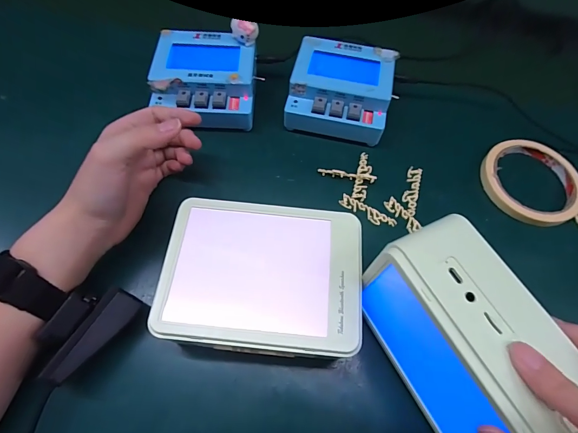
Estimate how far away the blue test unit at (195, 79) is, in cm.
34.7
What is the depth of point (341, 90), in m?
0.327
